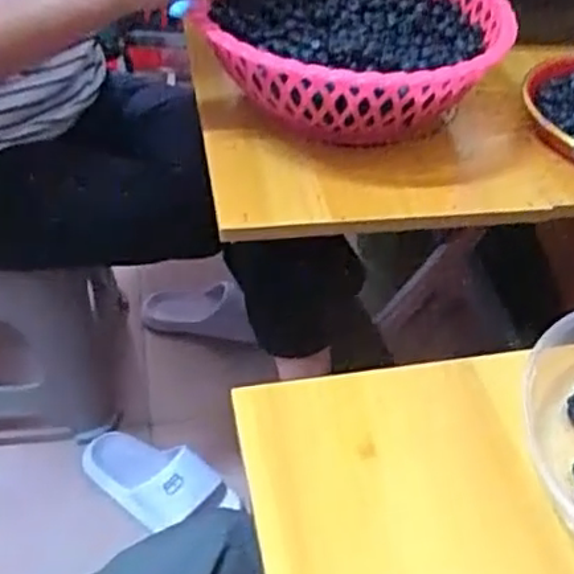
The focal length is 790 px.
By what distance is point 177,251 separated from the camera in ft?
3.002

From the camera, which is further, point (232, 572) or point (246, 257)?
point (246, 257)

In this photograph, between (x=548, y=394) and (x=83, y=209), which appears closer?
(x=548, y=394)

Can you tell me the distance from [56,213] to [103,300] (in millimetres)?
451

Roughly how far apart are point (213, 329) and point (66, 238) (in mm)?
391

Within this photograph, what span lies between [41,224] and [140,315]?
46.5 centimetres

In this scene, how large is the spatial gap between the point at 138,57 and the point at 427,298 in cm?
72.3

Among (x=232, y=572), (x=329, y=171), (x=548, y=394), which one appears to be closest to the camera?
(x=548, y=394)

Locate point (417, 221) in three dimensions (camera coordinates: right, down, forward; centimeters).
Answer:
(11.3, -5.7, 68.4)

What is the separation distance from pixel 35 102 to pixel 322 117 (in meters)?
0.317

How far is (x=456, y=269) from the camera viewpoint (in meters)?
0.990

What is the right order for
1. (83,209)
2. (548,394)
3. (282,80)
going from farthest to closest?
(83,209) > (282,80) > (548,394)

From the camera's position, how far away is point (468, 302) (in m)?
1.004

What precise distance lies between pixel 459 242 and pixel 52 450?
2.010 ft

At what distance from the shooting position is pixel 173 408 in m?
1.148

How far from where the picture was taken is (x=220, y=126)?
0.801m

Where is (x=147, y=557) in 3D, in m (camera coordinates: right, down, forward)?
(-0.106, 0.208, 0.617)

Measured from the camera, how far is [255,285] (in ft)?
3.295

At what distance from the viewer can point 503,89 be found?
2.774 ft

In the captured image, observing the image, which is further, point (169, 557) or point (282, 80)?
point (282, 80)

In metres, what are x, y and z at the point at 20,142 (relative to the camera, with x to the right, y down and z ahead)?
(-0.271, -0.148, 0.842)

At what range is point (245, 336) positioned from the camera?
1.218 m

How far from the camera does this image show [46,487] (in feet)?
3.593
